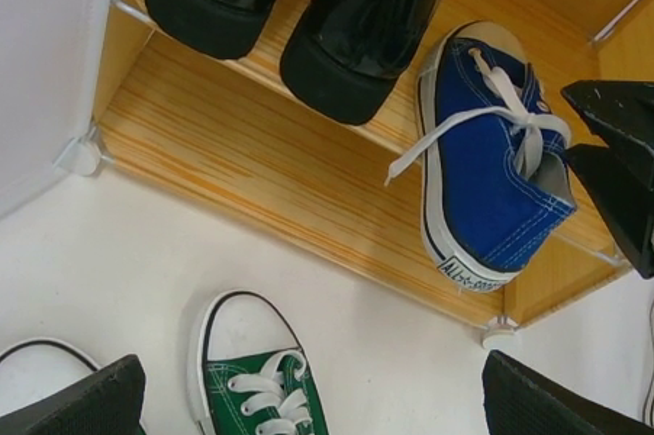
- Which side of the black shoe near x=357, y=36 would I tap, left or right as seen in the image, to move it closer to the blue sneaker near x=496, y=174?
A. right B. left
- B
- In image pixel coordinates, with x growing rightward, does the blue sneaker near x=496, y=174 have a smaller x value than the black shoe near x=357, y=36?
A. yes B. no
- B
